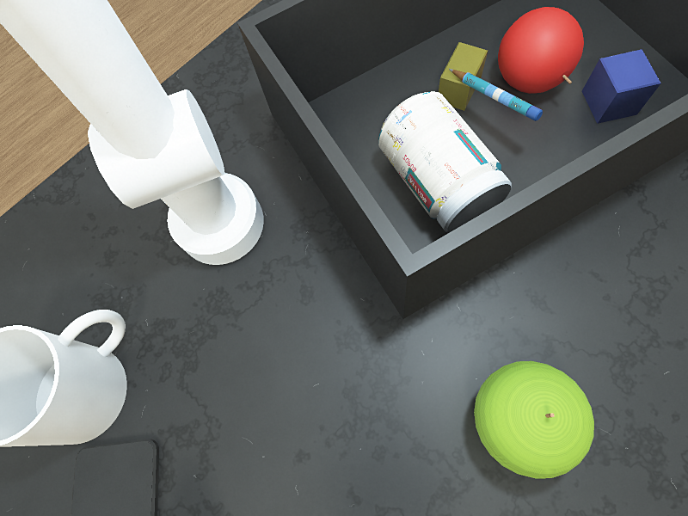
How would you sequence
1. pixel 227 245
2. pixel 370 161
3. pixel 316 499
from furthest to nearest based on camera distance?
pixel 370 161 > pixel 227 245 > pixel 316 499

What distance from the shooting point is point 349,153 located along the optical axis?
47.1 centimetres

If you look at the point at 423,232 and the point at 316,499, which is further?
the point at 423,232

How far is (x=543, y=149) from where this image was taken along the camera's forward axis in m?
0.452

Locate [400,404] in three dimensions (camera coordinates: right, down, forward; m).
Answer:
(0.046, 0.121, 0.386)

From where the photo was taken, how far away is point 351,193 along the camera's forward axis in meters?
0.325

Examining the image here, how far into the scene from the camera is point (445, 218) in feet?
1.268

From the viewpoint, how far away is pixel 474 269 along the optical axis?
1.282 ft

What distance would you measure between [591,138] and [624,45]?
0.122m

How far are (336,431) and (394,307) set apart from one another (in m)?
0.115

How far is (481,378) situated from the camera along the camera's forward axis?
0.387 metres

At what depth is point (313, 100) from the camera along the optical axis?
1.637 ft

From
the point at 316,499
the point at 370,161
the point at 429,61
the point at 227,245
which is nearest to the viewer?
the point at 316,499

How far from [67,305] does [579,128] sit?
0.521 meters

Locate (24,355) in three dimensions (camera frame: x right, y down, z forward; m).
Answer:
(-0.263, 0.080, 0.386)

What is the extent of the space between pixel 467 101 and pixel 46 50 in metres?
0.361

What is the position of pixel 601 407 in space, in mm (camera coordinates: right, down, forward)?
(204, 118, 371)

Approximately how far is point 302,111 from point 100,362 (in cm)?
26.1

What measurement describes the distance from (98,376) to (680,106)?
0.474 m

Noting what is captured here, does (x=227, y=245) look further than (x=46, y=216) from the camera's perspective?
No

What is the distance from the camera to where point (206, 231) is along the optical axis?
16.26 inches

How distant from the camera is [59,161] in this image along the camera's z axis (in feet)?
4.572
